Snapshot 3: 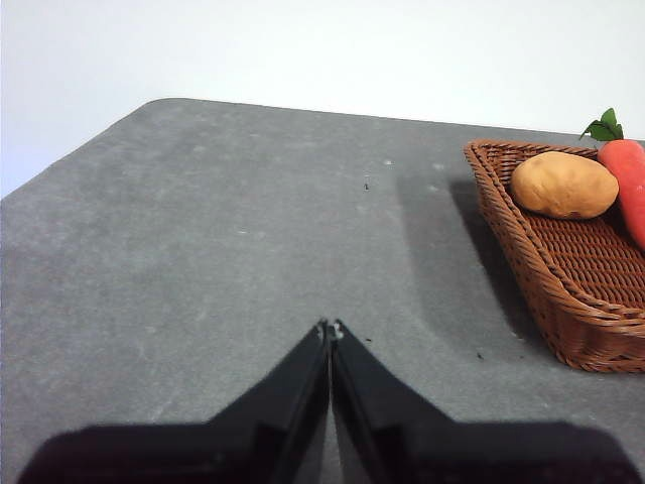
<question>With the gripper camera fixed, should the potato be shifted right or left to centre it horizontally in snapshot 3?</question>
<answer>Left</answer>
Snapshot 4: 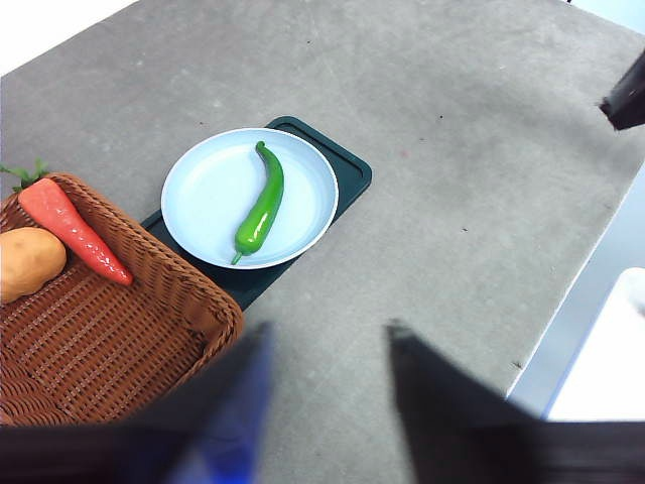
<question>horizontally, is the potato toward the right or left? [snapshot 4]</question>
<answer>Left</answer>
